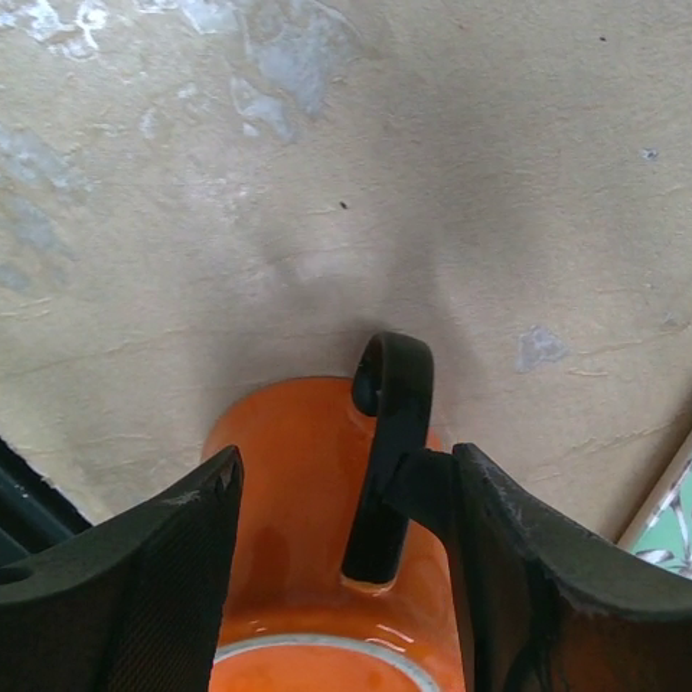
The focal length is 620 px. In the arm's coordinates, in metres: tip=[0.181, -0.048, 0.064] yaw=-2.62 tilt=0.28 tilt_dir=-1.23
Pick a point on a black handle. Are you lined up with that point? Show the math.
Black handle: pixel (391, 388)
Going straight down, the gripper lands at: (351, 375)
Error right in the image ≈ 0.009 m
Error up in the image ≈ 0.014 m (measured parallel to the ground, though from here the point appears below the landing spot)
Image right, in the arm's axes = (cos(yaw), sin(yaw)) = (cos(-2.62), sin(-2.62)) = (-0.867, -0.498)
Image up, in the arm's axes = (-sin(yaw), cos(yaw)) = (0.498, -0.867)
Move = error right × image right + error up × image up = 0.009 × (-0.867, -0.498) + 0.014 × (0.498, -0.867) = (-0.001, -0.017) m
Target = tip + move = (0.181, -0.048) + (-0.001, -0.017) = (0.180, -0.065) m
Length of the move = √((-0.001)² + (-0.017)²) = 0.017 m
Lined up (within 0.02 m)? 0.017 < 0.02, so yes
